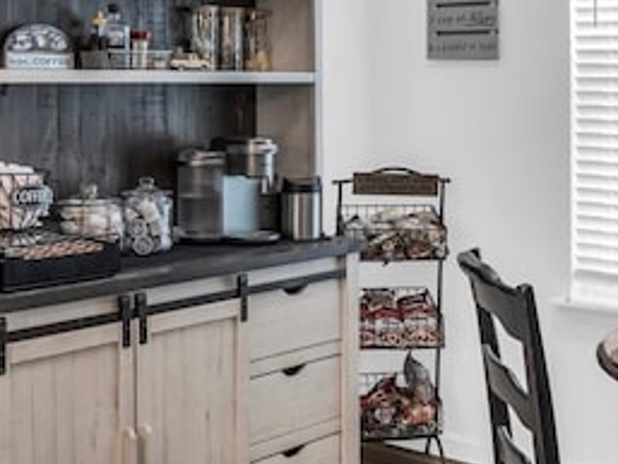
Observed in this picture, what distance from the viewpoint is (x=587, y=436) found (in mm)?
3989

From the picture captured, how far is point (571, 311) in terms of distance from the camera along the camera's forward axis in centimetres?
399

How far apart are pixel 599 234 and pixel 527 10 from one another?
31.1 inches

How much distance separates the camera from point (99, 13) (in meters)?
3.44

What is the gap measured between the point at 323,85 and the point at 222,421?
1.31 meters

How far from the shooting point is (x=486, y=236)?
421cm

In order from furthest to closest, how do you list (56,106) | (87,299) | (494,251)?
1. (494,251)
2. (56,106)
3. (87,299)

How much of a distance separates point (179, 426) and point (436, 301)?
132 centimetres

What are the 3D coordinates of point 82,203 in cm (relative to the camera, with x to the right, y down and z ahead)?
(-60, -8, 329)

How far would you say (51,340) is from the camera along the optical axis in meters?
2.88

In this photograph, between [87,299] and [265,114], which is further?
[265,114]

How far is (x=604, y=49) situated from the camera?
3.89m

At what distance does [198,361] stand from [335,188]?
1.28 metres

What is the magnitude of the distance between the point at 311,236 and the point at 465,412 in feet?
3.66

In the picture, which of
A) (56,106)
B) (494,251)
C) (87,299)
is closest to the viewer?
(87,299)

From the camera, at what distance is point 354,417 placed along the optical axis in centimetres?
372

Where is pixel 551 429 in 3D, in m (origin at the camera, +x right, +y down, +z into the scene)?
(0.43, 0.35, 2.13)

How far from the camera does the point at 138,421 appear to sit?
122 inches

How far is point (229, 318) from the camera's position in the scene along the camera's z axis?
3.30 meters

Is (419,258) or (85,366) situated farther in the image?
(419,258)

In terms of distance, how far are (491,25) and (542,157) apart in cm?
49

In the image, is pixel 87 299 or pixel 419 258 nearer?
pixel 87 299

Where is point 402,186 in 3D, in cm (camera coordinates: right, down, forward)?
(32, -16, 412)
